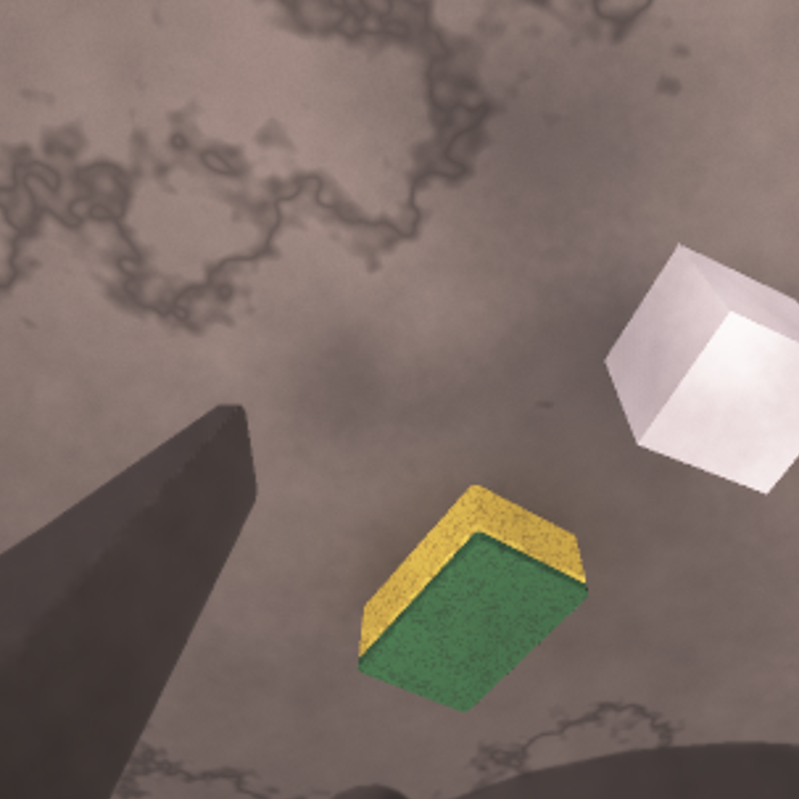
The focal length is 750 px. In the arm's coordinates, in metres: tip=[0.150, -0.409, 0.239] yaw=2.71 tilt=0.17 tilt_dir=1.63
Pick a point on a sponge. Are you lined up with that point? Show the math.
Sponge: at (470, 602)
Spot straight below the gripper: (500, 169)
Gap right in the picture ≈ -0.017 m
Gap up in the picture ≈ -0.162 m
Picture right, in the arm's axes = (cos(yaw), sin(yaw)) = (cos(2.71), sin(2.71)) = (-0.908, 0.418)
Picture up, in the arm's axes = (-sin(yaw), cos(yaw)) = (-0.418, -0.908)
Move = gap right * picture right + gap up * picture up = -0.017 * (-0.908, 0.418) + (-0.162) * (-0.418, -0.908) = (0.083, 0.140) m
Target = tip + move = (0.150, -0.409) + (0.083, 0.140) = (0.233, -0.269) m
Distance to move = sqrt(0.083^2 + 0.140^2) = 0.163 m
Lined up (within 0.02 m)? 0.163 >= 0.02, so no
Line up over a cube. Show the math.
Cube: at (726, 373)
Spot straight below the gripper: (500, 169)
Gap right in the picture ≈ 0.063 m
Gap up in the picture ≈ -0.051 m
Picture right, in the arm's axes = (cos(yaw), sin(yaw)) = (cos(2.71), sin(2.71)) = (-0.908, 0.418)
Picture up, in the arm's axes = (-sin(yaw), cos(yaw)) = (-0.418, -0.908)
Move = gap right * picture right + gap up * picture up = 0.063 * (-0.908, 0.418) + (-0.051) * (-0.418, -0.908) = (-0.036, 0.073) m
Target = tip + move = (0.150, -0.409) + (-0.036, 0.073) = (0.114, -0.336) m
Distance to move = sqrt((-0.036)^2 + 0.073^2) = 0.081 m
Lined up before moving (within 0.02 m)? 0.081 >= 0.02, so no
